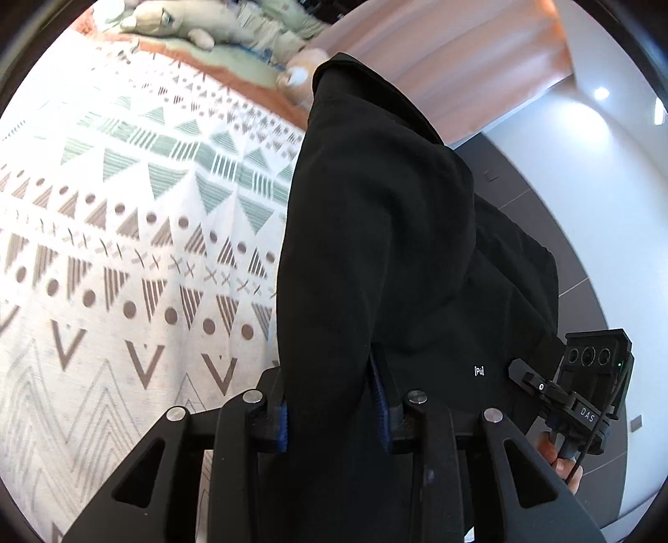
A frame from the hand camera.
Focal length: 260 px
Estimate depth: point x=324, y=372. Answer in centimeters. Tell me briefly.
The z-distance from the camera to point x=324, y=372 is 8.7 cm.
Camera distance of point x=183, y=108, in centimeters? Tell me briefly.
Looking through the camera, point x=183, y=108 is about 34.6 cm away.
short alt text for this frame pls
Gripper holding black garment over bed
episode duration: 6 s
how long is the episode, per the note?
The episode is 6 s long.
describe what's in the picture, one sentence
A black two-jaw gripper holds up a piece of black fabric beside a bed with a geometric-patterned cover, with plush toys, a pink curtain and another handheld device in the background.
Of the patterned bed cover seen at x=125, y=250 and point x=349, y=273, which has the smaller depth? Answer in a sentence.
Of the patterned bed cover seen at x=125, y=250 and point x=349, y=273, the shallower in depth is point x=349, y=273.
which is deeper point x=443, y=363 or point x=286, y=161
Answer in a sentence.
Depth comparison of point x=443, y=363 and point x=286, y=161: the farther is point x=286, y=161.
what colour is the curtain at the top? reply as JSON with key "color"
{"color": "pink"}
